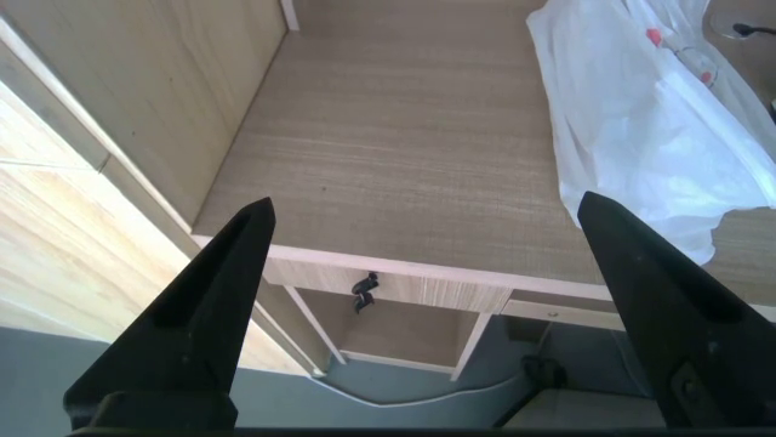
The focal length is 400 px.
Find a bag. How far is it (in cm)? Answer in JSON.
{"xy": [663, 128], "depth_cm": 26.4}
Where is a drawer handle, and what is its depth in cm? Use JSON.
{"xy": [365, 299], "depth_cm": 41.0}
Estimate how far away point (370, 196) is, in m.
0.39
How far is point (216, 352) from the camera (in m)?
0.09
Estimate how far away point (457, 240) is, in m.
0.36
